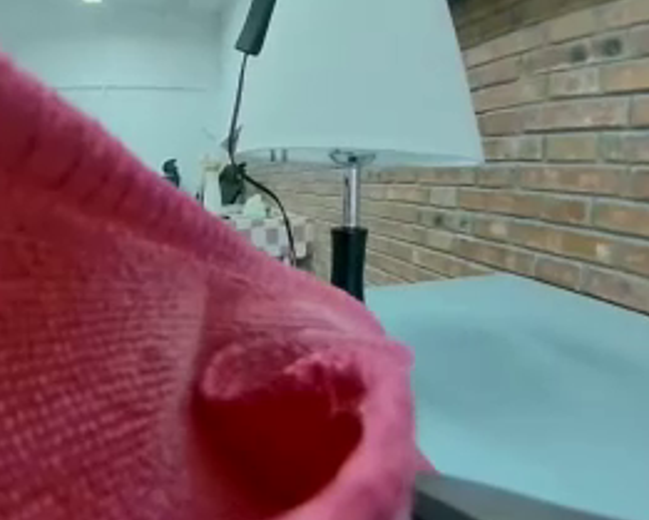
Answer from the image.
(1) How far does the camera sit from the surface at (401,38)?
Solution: 24.2 cm
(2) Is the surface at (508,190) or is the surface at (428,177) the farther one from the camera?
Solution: The surface at (428,177)
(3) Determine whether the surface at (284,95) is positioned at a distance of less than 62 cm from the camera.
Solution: Yes
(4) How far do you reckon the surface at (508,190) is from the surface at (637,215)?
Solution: 29.1 cm
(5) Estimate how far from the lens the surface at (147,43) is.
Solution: 358.4 cm
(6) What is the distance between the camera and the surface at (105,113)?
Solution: 355.0 cm
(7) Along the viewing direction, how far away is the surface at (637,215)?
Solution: 50.3 cm
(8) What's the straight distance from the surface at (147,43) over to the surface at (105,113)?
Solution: 91.0 cm
